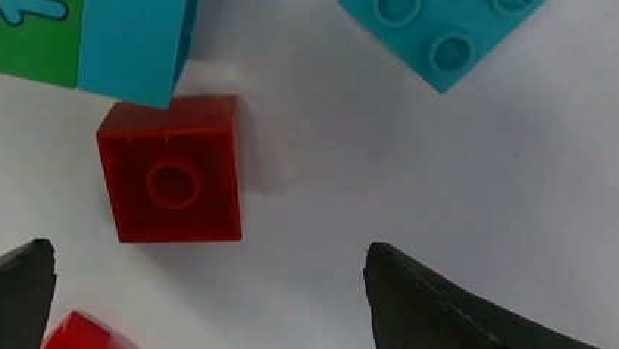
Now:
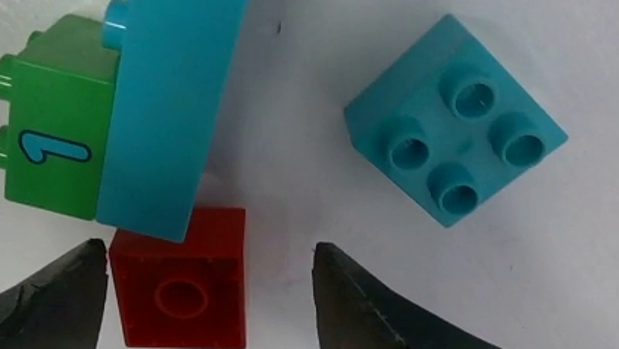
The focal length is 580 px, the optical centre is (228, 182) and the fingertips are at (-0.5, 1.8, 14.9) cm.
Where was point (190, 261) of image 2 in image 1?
[178, 140]
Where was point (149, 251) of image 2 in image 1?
[135, 129]
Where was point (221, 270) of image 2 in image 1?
[211, 150]
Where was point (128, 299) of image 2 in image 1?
[118, 189]
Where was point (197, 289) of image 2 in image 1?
[188, 174]
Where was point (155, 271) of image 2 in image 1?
[144, 154]
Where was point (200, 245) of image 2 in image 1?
[185, 114]
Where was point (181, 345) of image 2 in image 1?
[174, 235]
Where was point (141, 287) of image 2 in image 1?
[131, 174]
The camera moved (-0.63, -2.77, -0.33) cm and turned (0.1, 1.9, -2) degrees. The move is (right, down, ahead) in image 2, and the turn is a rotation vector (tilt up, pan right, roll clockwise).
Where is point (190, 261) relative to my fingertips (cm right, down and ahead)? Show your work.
Match in image 1: (178, 140)
Lens distortion: small
Without the rotation = (178, 140) rotated by (-0.1, -1.9, 2) degrees = (160, 139)
Shift in y = 139 − 261 = -122 px
Pixels from centre = 139 − 182 = -43 px
Depth = (focal length × move down − pixels from centre × move ahead) ÷ shift = (580 × (-2.77) − (-43) × (-0.33)) ÷ (-122) = (-1606.6 − 14.19) ÷ (-122) = -1620.79 ÷ (-122) = 13.3 cm
Right of the camera = (x − centre x) × depth ÷ focal length = (190 − 228) × 13.3 ÷ 580 = -0.9 cm
Down from the camera = (y − centre y) × depth ÷ focal length = (261 − 182) × 13.3 ÷ 580 = 1.8 cm
From the fingertips = (right, down, depth) − fingertips = (-0.9, 1.8, 13.3) − (-0.5, 1.8, 14.9) = (-0.4, 0.0, -1.6) cm
Between the fingers? maybe
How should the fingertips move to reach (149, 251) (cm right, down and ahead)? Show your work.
Match in image 1: (135, 129)
Lens distortion: small
Without the rotation = (135, 129) rotated by (-0.1, -1.9, 2) degrees = (117, 126)
Shift in y = 126 − 251 = -125 px
Pixels from centre = 126 − 182 = -56 px
Depth = (focal length × move down − pixels from centre × move ahead) ÷ shift = (580 × (-2.77) − (-56) × (-0.33)) ÷ (-125) = (-1606.6 − 18.48) ÷ (-125) = -1625.08 ÷ (-125) = 13.0 cm
Right of the camera = (x − centre x) × depth ÷ focal length = (149 − 228) × 13.0 ÷ 580 = -1.8 cm
Down from the camera = (y − centre y) × depth ÷ focal length = (251 − 182) × 13.0 ÷ 580 = 1.5 cm
From the fingertips = (right, down, depth) − fingertips = (-1.8, 1.5, 13.0) − (-0.5, 1.8, 14.9) = (-1.3, -0.3, -1.9) cm
Between the fingers? maybe
